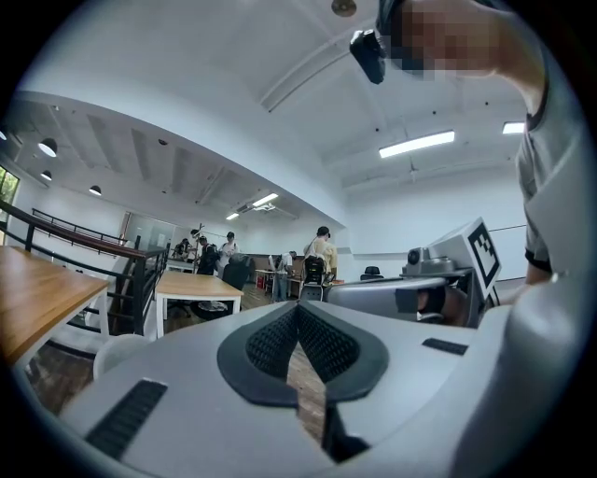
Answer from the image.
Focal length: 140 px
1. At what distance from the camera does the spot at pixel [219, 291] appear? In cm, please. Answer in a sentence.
The estimated depth of the spot at pixel [219, 291] from the camera is 115 centimetres.
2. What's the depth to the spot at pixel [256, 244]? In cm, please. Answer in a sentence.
The scene depth at the spot at pixel [256, 244] is 505 centimetres.
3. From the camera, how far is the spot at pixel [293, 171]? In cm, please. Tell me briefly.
The depth of the spot at pixel [293, 171] is 196 centimetres.
